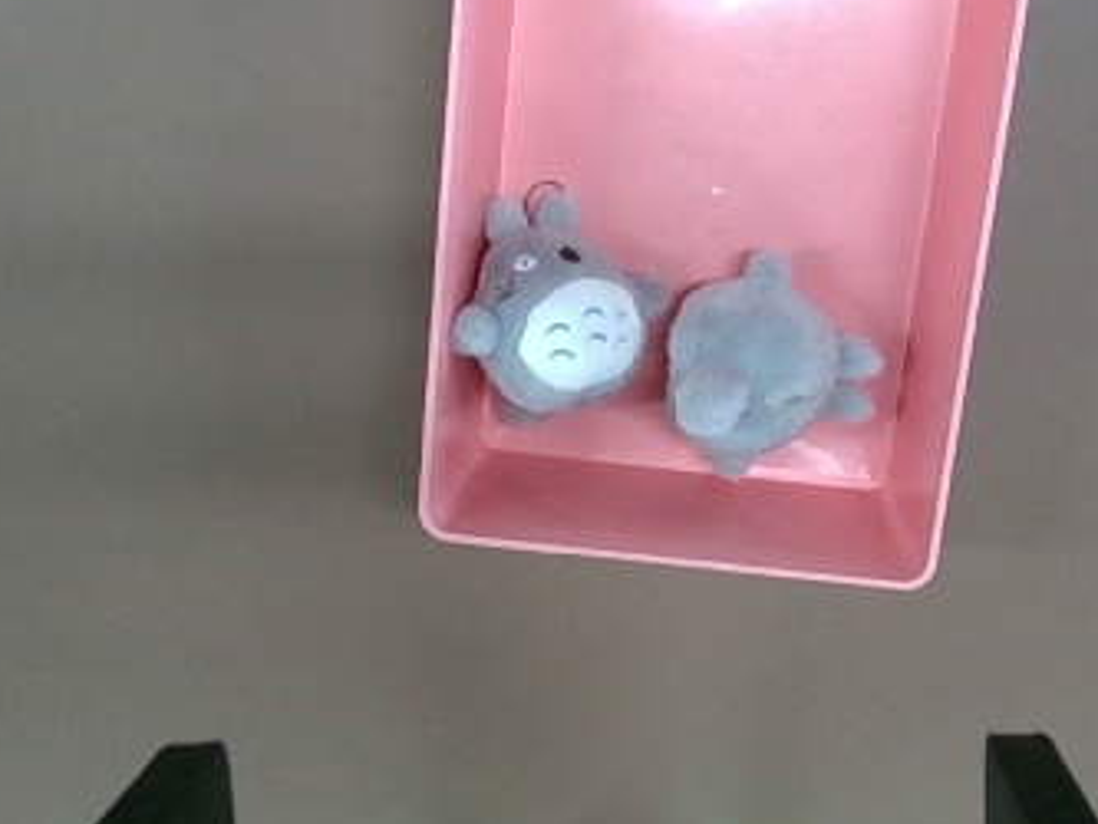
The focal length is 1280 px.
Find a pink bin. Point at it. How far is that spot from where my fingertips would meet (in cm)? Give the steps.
Where the fingertips would meet: pixel (609, 759), depth ≈ 16.4 cm
Pink bin: pixel (720, 126), depth ≈ 65.0 cm
Forward = object depth - fingertip depth = 65.0 - 16.4 = 48.6 cm
Right of the fingertips ≈ 2.4 cm
Down from the fingertips ≈ -14.5 cm
Total distance = sqrt(forward^2 + right^2 + down^2) = sqrt(48.6^2 + 2.4^2 + (-14.5)^2) = 50.8 cm
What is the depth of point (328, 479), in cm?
69.7
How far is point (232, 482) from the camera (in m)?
0.699
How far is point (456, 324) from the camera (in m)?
0.591
